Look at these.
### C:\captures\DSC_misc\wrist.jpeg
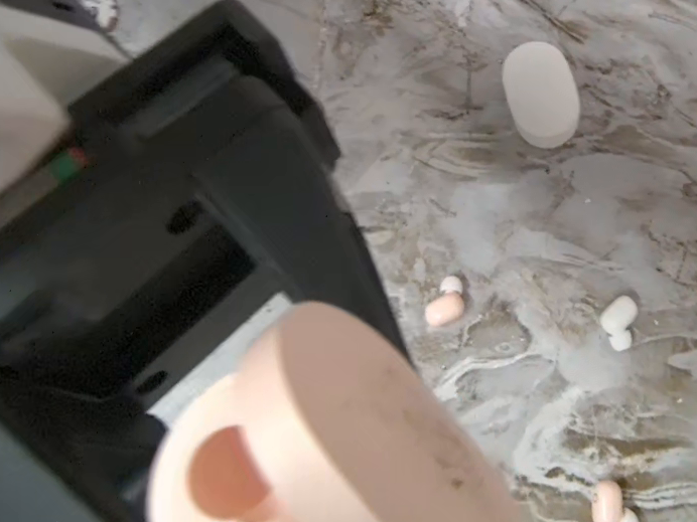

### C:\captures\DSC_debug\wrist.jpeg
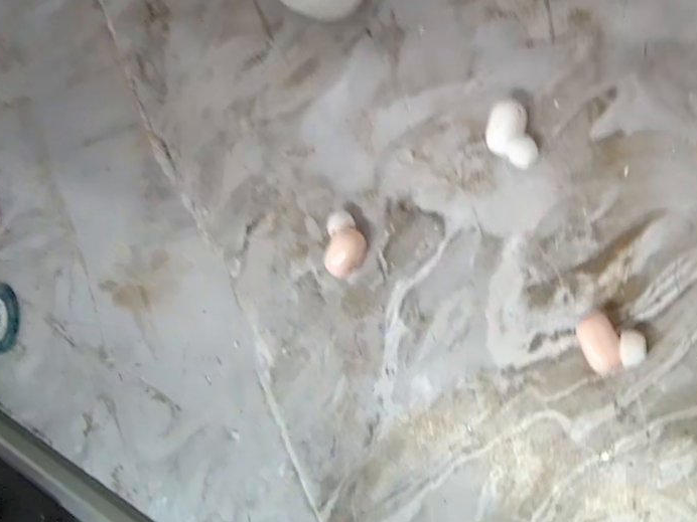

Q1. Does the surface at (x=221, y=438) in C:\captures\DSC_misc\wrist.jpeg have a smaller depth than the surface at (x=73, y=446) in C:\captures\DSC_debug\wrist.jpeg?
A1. Yep

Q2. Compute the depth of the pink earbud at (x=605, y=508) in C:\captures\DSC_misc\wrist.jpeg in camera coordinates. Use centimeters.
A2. 32.6 cm

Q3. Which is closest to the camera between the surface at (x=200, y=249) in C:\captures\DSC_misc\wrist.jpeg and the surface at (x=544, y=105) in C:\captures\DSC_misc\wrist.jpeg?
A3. The surface at (x=200, y=249) in C:\captures\DSC_misc\wrist.jpeg

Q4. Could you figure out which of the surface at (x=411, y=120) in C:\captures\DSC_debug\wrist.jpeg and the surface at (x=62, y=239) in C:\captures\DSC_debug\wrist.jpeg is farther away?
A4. The surface at (x=62, y=239) in C:\captures\DSC_debug\wrist.jpeg

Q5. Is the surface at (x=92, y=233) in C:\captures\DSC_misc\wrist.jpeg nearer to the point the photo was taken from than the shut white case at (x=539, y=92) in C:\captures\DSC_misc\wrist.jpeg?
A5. Yep

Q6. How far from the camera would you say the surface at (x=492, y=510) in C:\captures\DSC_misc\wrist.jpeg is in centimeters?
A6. 12.6 cm

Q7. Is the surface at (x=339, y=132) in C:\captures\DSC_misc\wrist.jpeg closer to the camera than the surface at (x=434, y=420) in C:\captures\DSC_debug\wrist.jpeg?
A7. Nope

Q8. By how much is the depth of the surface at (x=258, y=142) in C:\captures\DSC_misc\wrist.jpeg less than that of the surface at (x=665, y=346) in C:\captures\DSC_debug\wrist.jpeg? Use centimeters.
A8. 9.8 cm

